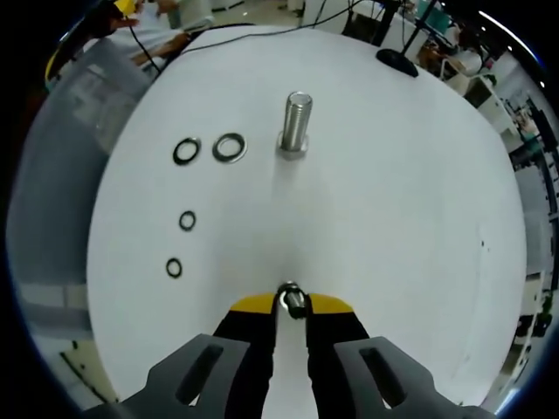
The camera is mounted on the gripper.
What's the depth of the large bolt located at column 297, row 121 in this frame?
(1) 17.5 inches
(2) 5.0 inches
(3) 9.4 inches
2
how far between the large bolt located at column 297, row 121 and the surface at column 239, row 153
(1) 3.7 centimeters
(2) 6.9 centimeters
2
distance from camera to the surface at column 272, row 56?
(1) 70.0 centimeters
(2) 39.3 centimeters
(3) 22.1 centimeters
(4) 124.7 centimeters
3
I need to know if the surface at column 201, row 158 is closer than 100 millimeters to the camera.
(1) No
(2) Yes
1
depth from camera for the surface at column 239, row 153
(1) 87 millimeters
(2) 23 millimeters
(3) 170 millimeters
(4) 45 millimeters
3
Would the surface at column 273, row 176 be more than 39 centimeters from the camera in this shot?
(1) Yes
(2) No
2
